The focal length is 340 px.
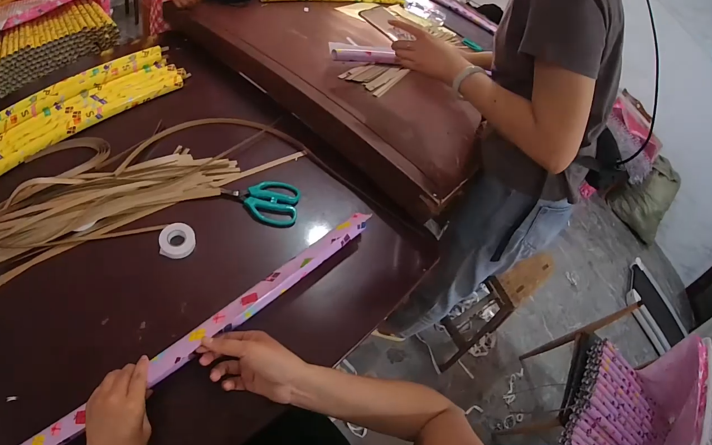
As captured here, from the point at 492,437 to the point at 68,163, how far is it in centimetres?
165.8

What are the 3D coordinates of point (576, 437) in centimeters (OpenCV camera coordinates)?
(71.3, 64.1, 72.9)

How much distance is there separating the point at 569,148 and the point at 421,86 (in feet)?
1.474

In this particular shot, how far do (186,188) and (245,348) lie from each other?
0.294 m

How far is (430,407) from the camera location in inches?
14.09

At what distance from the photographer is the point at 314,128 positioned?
0.674m

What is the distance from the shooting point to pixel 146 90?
0.588 m

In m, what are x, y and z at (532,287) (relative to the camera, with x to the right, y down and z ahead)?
(0.593, 0.210, 1.014)

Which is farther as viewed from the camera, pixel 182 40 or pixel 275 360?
pixel 182 40

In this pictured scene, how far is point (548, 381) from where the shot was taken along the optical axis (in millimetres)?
1341

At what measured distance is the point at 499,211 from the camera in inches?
25.51

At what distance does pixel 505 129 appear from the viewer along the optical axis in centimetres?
46.9

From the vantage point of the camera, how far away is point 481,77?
1.623ft

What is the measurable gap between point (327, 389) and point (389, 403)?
73 mm

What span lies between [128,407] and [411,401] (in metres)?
0.304

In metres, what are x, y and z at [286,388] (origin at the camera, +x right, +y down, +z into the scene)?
(-0.068, 0.176, 0.326)

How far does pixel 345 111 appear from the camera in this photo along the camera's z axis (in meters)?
0.621

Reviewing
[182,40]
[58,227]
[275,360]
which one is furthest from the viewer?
[182,40]

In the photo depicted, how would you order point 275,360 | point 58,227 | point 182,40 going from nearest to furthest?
point 275,360 → point 58,227 → point 182,40

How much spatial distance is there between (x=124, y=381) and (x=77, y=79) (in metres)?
0.651

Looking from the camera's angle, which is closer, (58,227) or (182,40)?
(58,227)

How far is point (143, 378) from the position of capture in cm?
29.2
